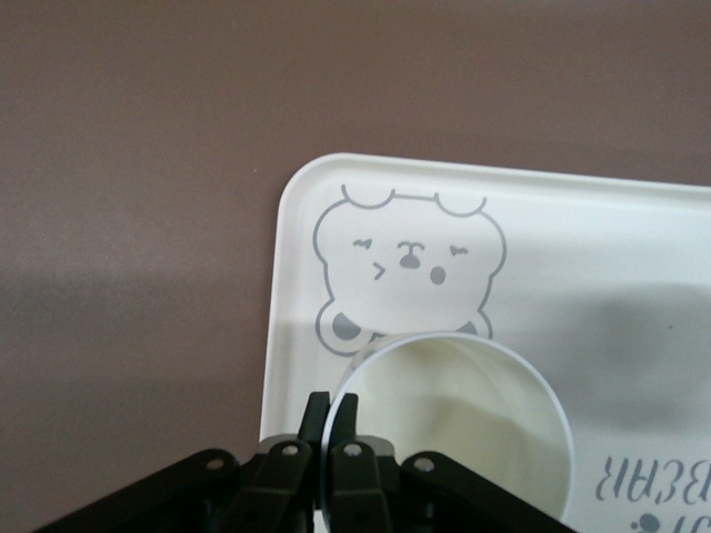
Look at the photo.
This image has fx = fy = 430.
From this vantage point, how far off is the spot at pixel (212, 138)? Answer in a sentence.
The spot at pixel (212, 138) sits about 23.0 cm away.
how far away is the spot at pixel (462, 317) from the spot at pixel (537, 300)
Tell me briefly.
About 4.2 cm, straight-line.
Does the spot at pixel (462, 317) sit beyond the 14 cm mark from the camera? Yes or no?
Yes
